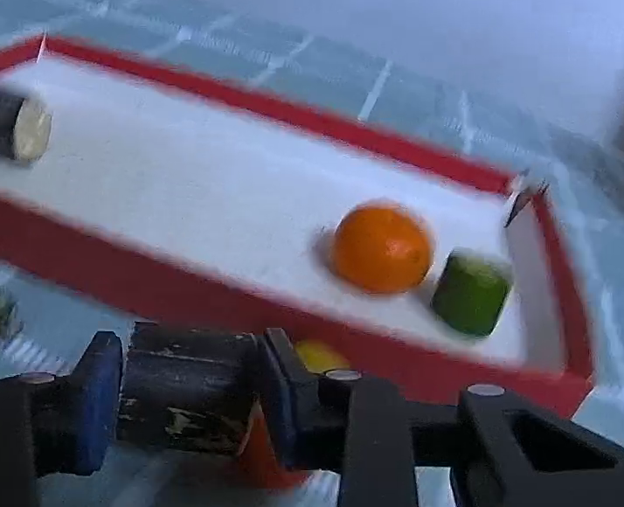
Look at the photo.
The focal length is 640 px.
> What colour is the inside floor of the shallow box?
White
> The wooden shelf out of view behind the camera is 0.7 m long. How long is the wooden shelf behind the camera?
The wooden shelf is 0.7 m long.
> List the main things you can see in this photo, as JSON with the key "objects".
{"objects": ["shallow open box", "round orange fruit", "short green cylindrical piece", "dark piece with a pale cut end", "dark scuffed piece between the gripper fingers", "yellow item partly hidden behind the gripper", "orange-red item partly hidden behind the gripper", "black gripper", "surface with pale lines"]}
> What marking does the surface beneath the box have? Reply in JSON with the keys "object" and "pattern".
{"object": "surface beneath the box", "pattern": "pale lines"}
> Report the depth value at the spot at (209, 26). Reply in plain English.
The distance between the lens and the spot at (209, 26) is 24.6 inches.
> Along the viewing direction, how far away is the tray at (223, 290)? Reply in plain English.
The tray at (223, 290) lies at roughly 8.4 inches from the camera.
